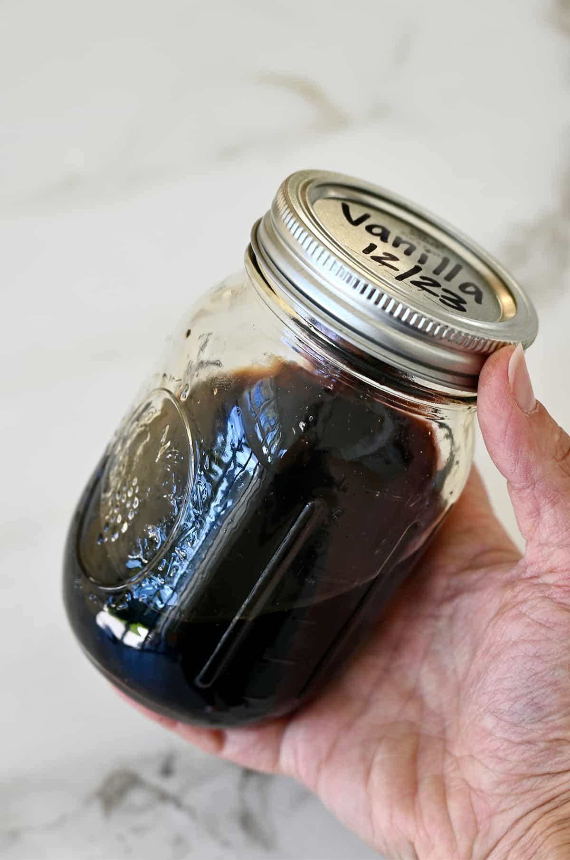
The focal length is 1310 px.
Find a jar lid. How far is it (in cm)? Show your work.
Location: (389, 279)
Edges: (270, 212), (525, 346)
Size in pixels = √((525 − 270)² + (346 − 212)²) = 288 px
Actual size ≈ 6.6 cm
Depth = focal length × actual size / size in pixels = 1310 × 6.6 / 288 = 30.0 cm
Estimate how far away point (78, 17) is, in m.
0.429
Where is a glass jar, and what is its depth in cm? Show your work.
Location: (287, 455)
Edges: (145, 704), (429, 218)
Size in pixels = √((429 − 145)² + (704 − 218)²) = 563 px
Actual size ≈ 13.4 cm
Depth = focal length × actual size / size in pixels = 1310 × 13.4 / 563 = 31.2 cm
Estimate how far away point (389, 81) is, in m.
0.437
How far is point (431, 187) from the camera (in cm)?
43.0
